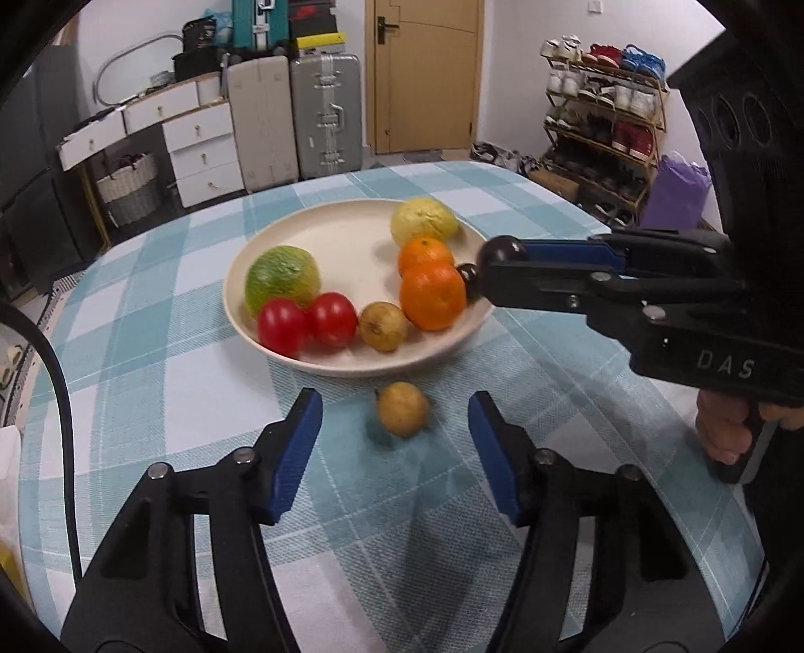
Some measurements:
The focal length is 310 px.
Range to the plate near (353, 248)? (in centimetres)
27.4
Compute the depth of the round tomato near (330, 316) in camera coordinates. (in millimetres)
172
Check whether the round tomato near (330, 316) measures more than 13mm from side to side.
yes
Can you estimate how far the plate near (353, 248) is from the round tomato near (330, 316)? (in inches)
4.7
